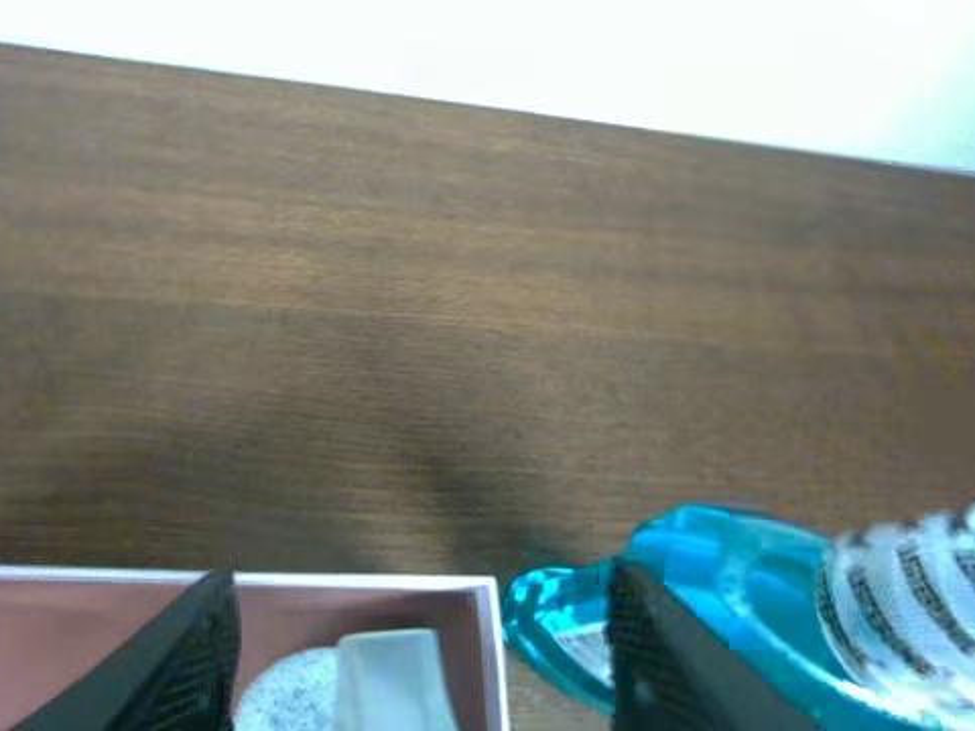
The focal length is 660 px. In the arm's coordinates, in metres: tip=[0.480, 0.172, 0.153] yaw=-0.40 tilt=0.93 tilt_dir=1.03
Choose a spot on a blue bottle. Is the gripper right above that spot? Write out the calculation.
Blue bottle: at (728, 597)
Where the gripper would land: (320, 668)
Offset right in the picture: about 0.073 m
Offset up in the picture: about 0.007 m
Picture right, in the arm's axes = (cos(yaw), sin(yaw)) = (cos(-0.40), sin(-0.40)) = (0.921, -0.389)
Picture up, in the arm's axes = (-sin(yaw), cos(yaw)) = (0.389, 0.921)
Move = offset right * picture right + offset up * picture up = 0.073 * (0.921, -0.389) + 0.007 * (0.389, 0.921) = (0.070, -0.022) m
Target = tip + move = (0.480, 0.172) + (0.070, -0.022) = (0.550, 0.150) m
Length of the move = sqrt(0.070^2 + (-0.022)^2) = 0.073 m
Lined up (within 0.02 m)? 0.073 >= 0.02, so no
